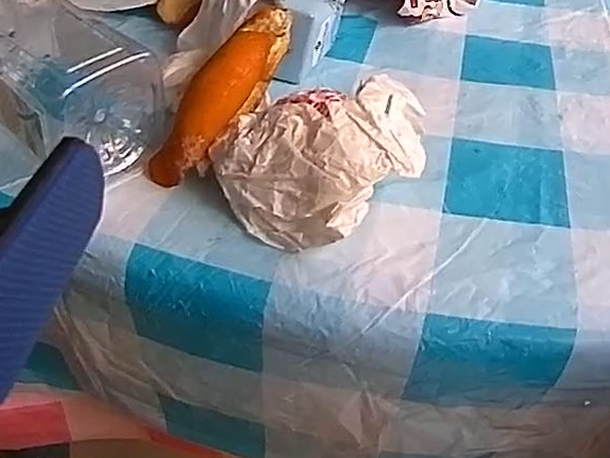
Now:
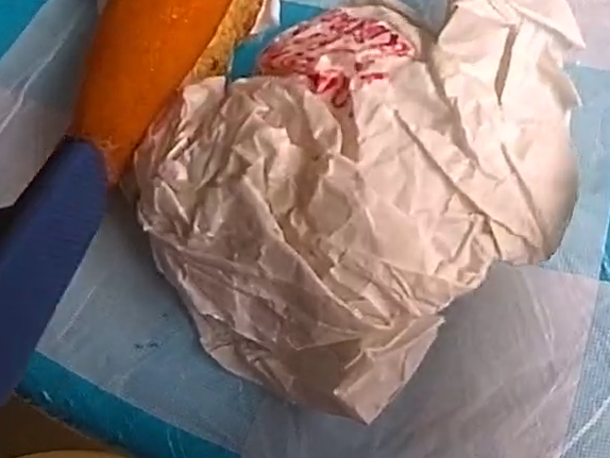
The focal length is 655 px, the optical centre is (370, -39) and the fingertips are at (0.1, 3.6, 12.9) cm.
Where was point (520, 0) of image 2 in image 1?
[393, 88]
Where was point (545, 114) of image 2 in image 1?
[407, 128]
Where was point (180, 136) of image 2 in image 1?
[242, 131]
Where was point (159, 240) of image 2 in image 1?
[232, 177]
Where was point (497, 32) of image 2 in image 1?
[384, 95]
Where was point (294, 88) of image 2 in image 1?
[301, 105]
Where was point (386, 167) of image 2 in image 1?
[345, 129]
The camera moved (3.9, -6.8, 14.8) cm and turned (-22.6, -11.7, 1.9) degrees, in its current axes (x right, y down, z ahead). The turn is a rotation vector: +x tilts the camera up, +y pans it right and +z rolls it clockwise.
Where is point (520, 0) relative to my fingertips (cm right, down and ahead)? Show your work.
Match in image 1: (393, 88)
Lens distortion: small
Corrected for the turn = (393, 88) rotated by (22.6, 11.7, -1.9) degrees = (532, -178)
Parallax in y = -178 - 0 = -178 px
Pixels from centre = -178 - (-39) = -139 px
Depth = (focal length × move down - pixels from centre × move ahead) / parallax = (655 × (-6.8) - (-139) × 14.8) / (-178) = (-4454 - (-2057.2)) / (-178) = -2396.8 / (-178) = 13.5 cm
Right of the camera = (x - centre x) × depth / focal length = (520 - 370) × 13.5 / 655 = 3.1 cm
Down from the camera = (y - centre y) × depth / focal length = (0 - (-39)) × 13.5 / 655 = 0.8 cm
Offset = (right, down, depth) - fingertips = (3.1, 0.8, 13.5) - (0.1, 3.6, 12.9) = (3.0, -2.8, 0.6) cm
If I closed now, would that point be between the fingertips? no
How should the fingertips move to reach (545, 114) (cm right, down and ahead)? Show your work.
Match in image 1: (407, 128)
Lens distortion: small
Corrected for the turn = (407, 128) rotated by (22.6, 11.7, -1.9) degrees = (545, -138)
Parallax in y = -138 - 114 = -252 px
Pixels from centre = -138 - (-39) = -99 px
Depth = (focal length × move down - pixels from centre × move ahead) / parallax = (655 × (-6.8) - (-99) × 14.8) / (-252) = (-4454 - (-1465.2)) / (-252) = -2988.8 / (-252) = 11.9 cm
Right of the camera ≈ 3.3 cm
Down from the camera ≈ 2.9 cm
Offset = (right, down, depth) - fingertips = (3.3, 2.9, 11.9) - (0.1, 3.6, 12.9) = (3.2, -0.7, -1.0) cm
If I closed now, would that point be between the fingertips? maybe
